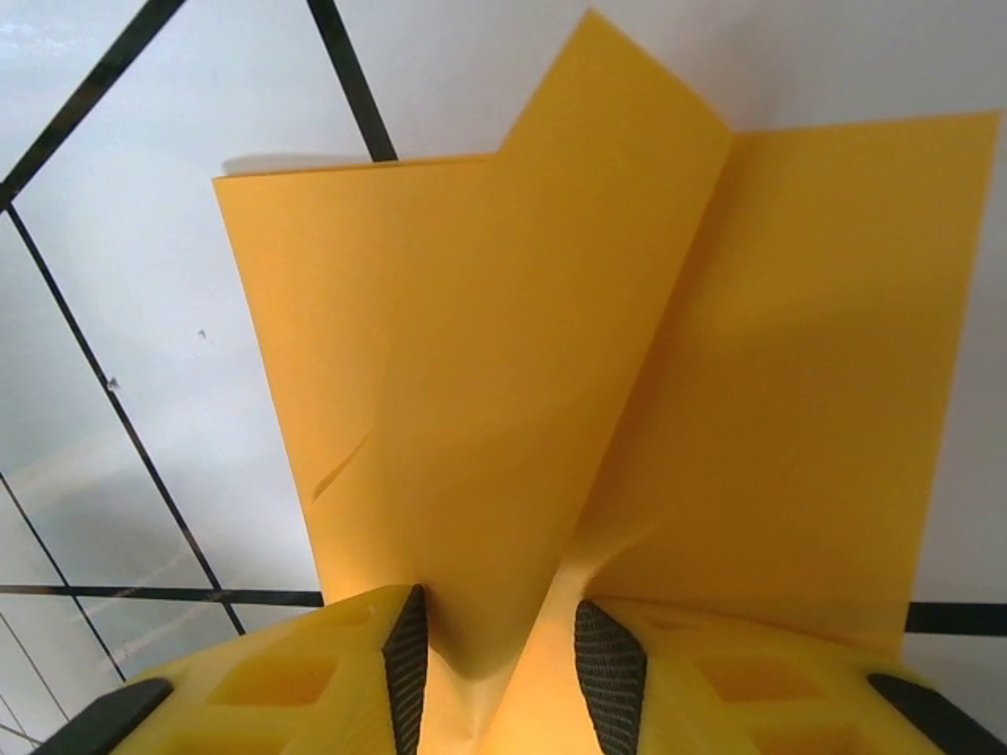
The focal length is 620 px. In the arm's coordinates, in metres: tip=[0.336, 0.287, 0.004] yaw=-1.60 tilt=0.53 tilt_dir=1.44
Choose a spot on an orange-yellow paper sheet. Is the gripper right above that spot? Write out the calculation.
Orange-yellow paper sheet: at (457, 313)
Going straight down, the gripper lands at: (516, 613)
Gap right in the image ≈ -0.008 m
Gap up in the image ≈ 0.045 m
Image right, in the arm's axes = (cos(yaw), sin(yaw)) = (cos(-1.60), sin(-1.60)) = (-0.029, -1.000)
Image up, in the arm's axes = (-sin(yaw), cos(yaw)) = (1.000, -0.029)
Move = gap right · image right + gap up · image up = -0.008 · (-0.029, -1.000) + 0.045 · (1.000, -0.029) = (0.045, 0.007) m
New position = tip + move = (0.336, 0.287) + (0.045, 0.007) = (0.381, 0.294) m
Distance to move = √(0.045² + 0.007²) = 0.046 m
Lined up (within 0.02 m)? 0.046 ≥ 0.02, so no
